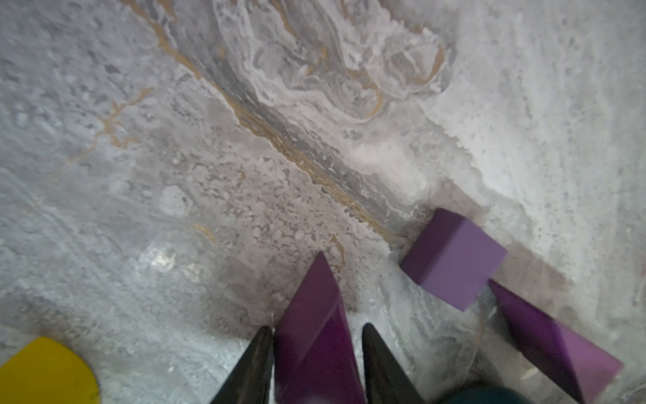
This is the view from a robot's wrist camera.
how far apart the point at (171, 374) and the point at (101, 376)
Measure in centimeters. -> 2.5 cm.
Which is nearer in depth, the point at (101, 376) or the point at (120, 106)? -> The point at (120, 106).
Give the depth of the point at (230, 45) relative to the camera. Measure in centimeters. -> 6.9 cm.
